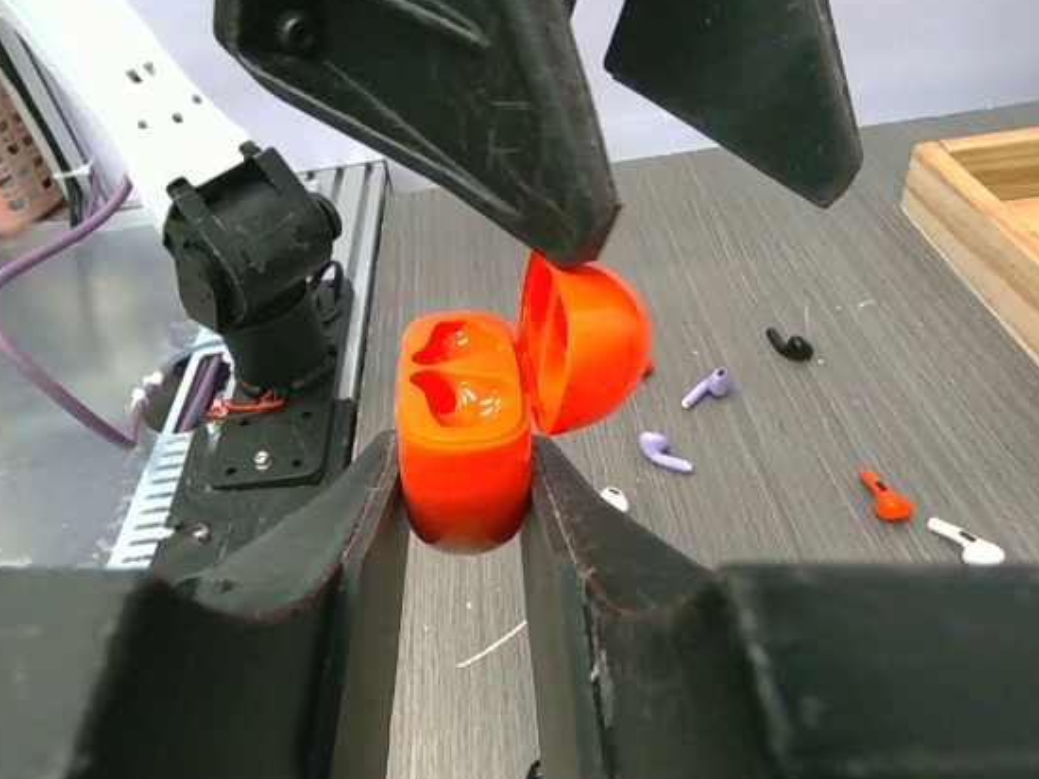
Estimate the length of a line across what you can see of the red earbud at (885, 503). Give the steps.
True size ~ 2.9 cm
Opposite edges: (859, 482), (905, 519)
Size in the image = sqrt((905 - 859)**2 + (519 - 482)**2) = 59 px
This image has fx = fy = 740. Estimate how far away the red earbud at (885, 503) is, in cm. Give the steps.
Depth = focal length * true size / size in the image = 740 * 2.9 / 59 = 36.4 cm
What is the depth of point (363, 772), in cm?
9.2
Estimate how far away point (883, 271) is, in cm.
49.9
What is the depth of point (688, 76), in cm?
18.0
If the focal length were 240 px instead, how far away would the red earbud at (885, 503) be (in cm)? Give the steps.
Depth = focal length * true size / size in the image = 240 * 2.9 / 59 = 11.8 cm
